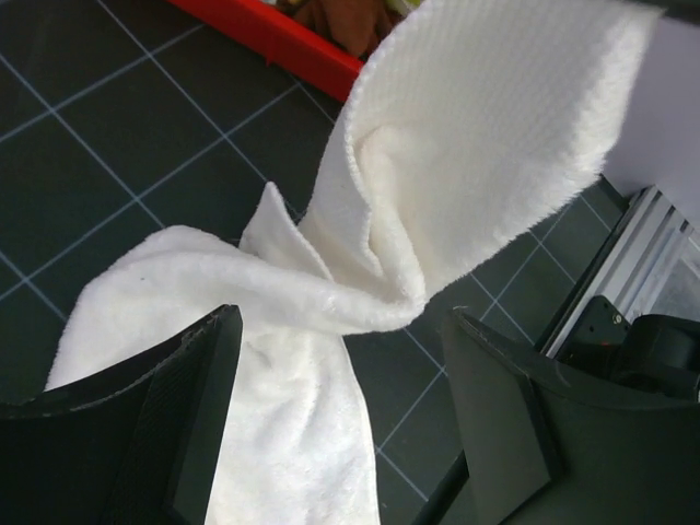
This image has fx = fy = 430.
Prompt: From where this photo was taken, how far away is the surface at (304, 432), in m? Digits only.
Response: 0.374

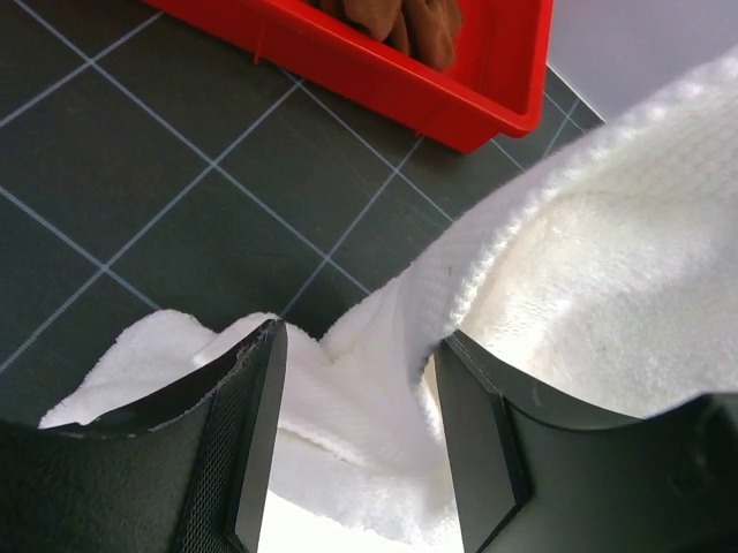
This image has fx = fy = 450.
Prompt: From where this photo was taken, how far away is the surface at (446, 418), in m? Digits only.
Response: 0.130

